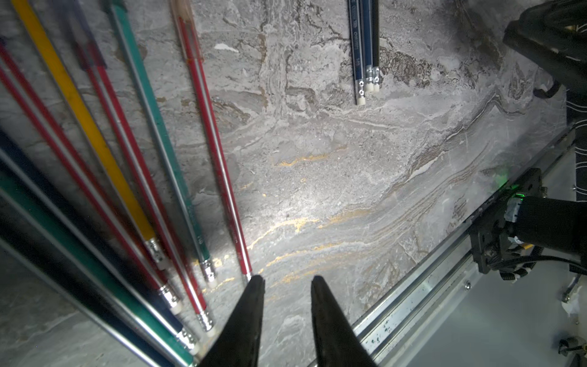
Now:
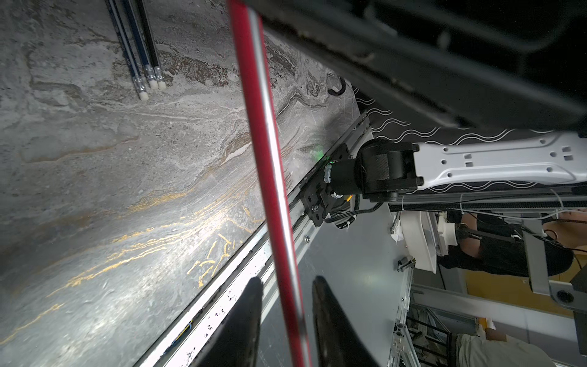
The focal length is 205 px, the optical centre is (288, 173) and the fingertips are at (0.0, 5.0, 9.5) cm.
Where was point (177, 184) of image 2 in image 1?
[366, 200]
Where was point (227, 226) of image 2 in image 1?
[396, 252]
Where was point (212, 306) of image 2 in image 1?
[370, 332]
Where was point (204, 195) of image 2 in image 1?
[384, 215]
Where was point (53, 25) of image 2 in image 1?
[306, 26]
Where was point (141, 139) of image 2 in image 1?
[348, 149]
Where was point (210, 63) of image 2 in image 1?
[418, 58]
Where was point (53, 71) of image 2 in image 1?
[300, 75]
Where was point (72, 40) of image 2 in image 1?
[317, 40]
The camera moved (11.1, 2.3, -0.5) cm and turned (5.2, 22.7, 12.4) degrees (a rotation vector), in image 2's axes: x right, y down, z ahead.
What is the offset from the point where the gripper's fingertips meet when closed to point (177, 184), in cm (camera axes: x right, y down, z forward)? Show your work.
In image 1: (366, 200)
Lens distortion: small
Without the rotation = (366, 200) rotated by (-5.2, -22.7, -12.4) degrees = (288, 209)
Disparity in x = 288 - 177 = 111 px
Pixels from centre = 288 - 288 = 0 px
Depth = (focal length * move right - pixels from centre * move ahead) / disparity = (205 * 11.1 - 0 * (-0.5)) / 111 = (2275.5 - 0) / 111 = 2275.5 / 111 = 20.5 cm
Right of the camera = (x - centre x) * depth / focal length = (177 - 288) * 20.5 / 205 = -11.1 cm
Down from the camera = (y - centre y) * depth / focal length = (184 - 173) * 20.5 / 205 = 1.1 cm
From the fingertips = (right, down, depth) - fingertips = (-11.1, 1.1, 20.5) - (0.0, 5.0, 9.5) = (-11.1, -3.9, 11.0) cm
Would closing now pinch that exact spot? no
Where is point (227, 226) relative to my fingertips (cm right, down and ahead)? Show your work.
In image 1: (396, 252)
Lens distortion: small
Without the rotation = (396, 252) rotated by (-5.2, -22.7, -12.4) degrees = (323, 248)
Disparity in x = 323 - 227 = 96 px
Pixels from centre = 323 - 288 = 35 px
Depth = (focal length * move right - pixels from centre * move ahead) / disparity = (205 * 11.1 - 35 * (-0.5)) / 96 = (2275.5 - (-17.5)) / 96 = 2293 / 96 = 23.9 cm
Right of the camera ≈ -7.2 cm
Down from the camera ≈ 5.8 cm
From the fingertips = (right, down, depth) - fingertips = (-7.2, 5.8, 23.9) - (0.0, 5.0, 9.5) = (-7.2, 0.8, 14.4) cm
Would closing now pinch that exact spot? no
